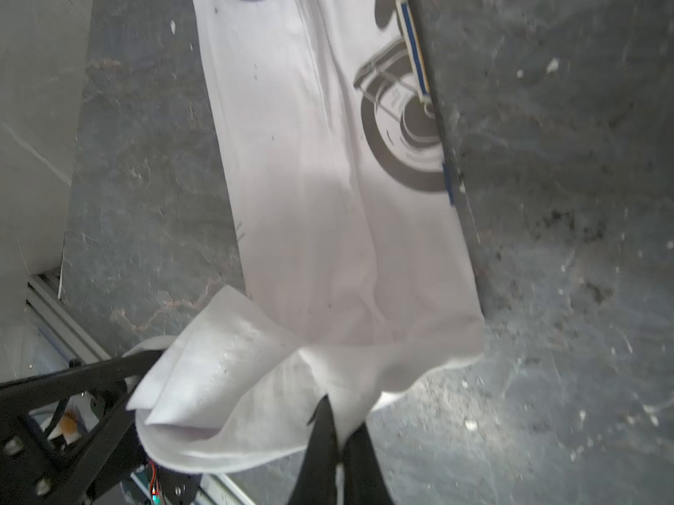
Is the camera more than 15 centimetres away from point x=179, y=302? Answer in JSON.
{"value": true}

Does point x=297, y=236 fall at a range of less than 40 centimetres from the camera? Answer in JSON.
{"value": true}

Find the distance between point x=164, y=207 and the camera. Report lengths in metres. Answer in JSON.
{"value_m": 0.312}

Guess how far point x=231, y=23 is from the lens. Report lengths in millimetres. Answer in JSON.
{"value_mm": 254}

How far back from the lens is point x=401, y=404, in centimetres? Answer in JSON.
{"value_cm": 21.6}

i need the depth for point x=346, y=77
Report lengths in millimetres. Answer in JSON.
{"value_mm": 213}

